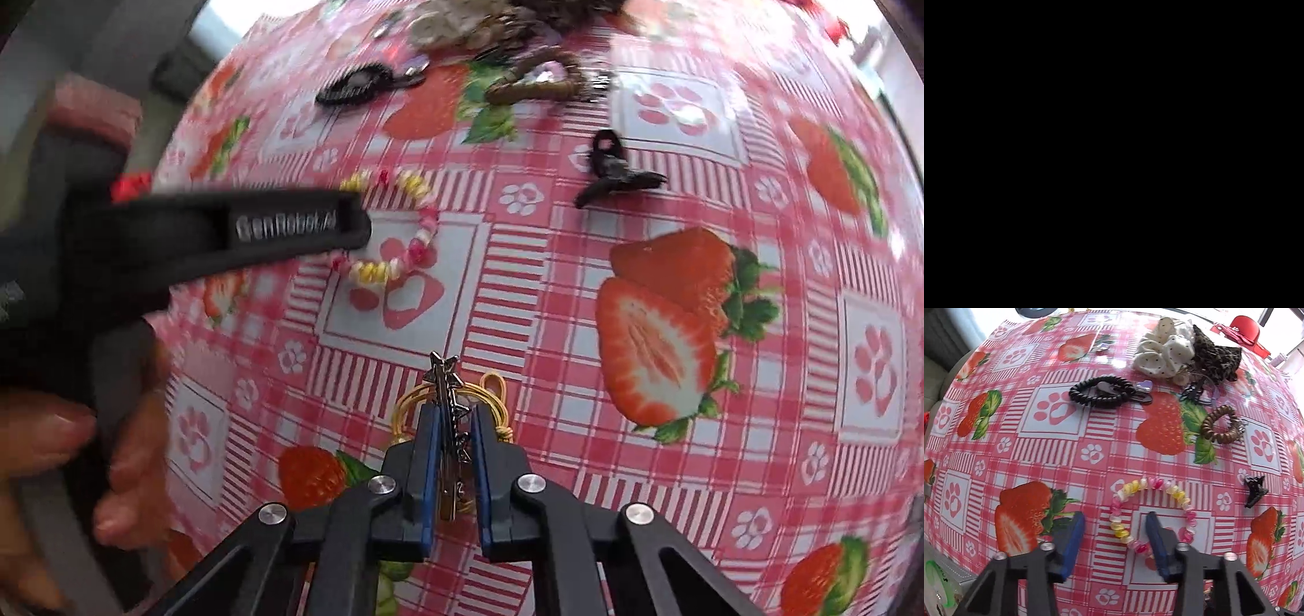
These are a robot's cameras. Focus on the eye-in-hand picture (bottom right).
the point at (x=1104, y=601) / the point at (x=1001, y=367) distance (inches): 14
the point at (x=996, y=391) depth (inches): 7
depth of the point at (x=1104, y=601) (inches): 4
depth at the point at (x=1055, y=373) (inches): 7
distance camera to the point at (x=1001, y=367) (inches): 8
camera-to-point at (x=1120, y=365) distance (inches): 7
